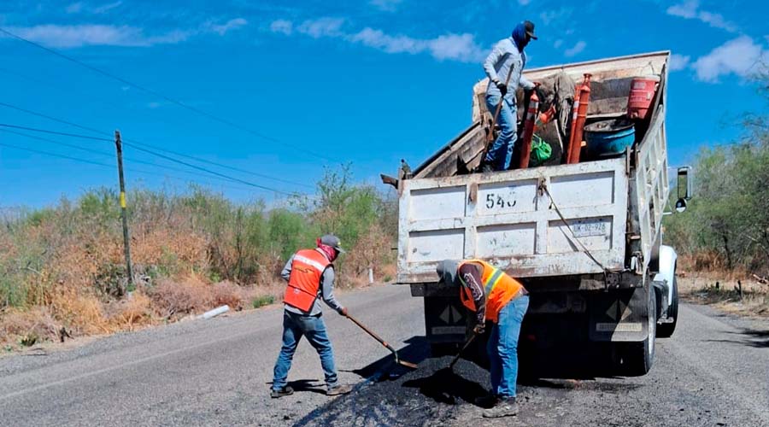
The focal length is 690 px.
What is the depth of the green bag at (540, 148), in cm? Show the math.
Opposite edges: (536, 134), (533, 166)
Actual span ≈ 36.2 cm
Apparent span = √((536 − 533)² + (166 − 134)²) = 32 px
Distance from the camera = focal length × actual span ÷ apparent span = 690 × 36.2 ÷ 32 = 780.6 cm
